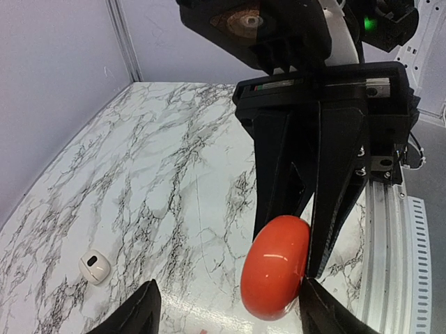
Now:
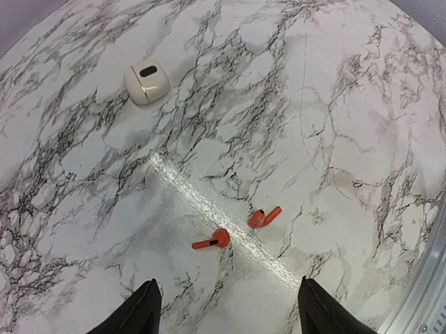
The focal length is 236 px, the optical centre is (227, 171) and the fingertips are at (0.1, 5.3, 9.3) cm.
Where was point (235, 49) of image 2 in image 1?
[146, 220]
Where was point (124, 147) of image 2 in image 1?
[95, 315]
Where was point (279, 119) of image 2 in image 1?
[188, 266]
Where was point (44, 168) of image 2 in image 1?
out of view
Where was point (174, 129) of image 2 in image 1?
[122, 296]
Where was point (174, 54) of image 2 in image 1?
[107, 238]
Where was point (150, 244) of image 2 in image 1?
out of view
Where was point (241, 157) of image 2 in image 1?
[168, 304]
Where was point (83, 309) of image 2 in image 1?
out of view
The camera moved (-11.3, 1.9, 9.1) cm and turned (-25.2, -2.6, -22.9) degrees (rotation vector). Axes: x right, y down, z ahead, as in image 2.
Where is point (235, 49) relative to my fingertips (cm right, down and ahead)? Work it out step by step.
Same point in image 1: (146, 220)
Lens distortion: too large to triangulate
Depth ≈ 26.5 cm
Right of the camera ≈ 1.0 cm
Down from the camera ≈ -15.1 cm
Offset = (right, down, depth) − fingertips = (1.0, -15.1, 26.5) − (0.1, 5.3, 9.3) = (0.9, -20.4, 17.2) cm
Is that point where the fingertips would close? no
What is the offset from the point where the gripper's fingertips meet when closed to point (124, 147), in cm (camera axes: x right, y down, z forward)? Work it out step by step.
Same point in image 1: (95, 315)
Lens distortion: too large to triangulate
Depth ≈ 22.2 cm
Right of the camera ≈ -10.4 cm
Down from the camera ≈ -2.5 cm
Offset = (right, down, depth) − fingertips = (-10.4, -2.5, 22.2) − (0.1, 5.3, 9.3) = (-10.5, -7.8, 12.9) cm
Is that point where the fingertips would close? no
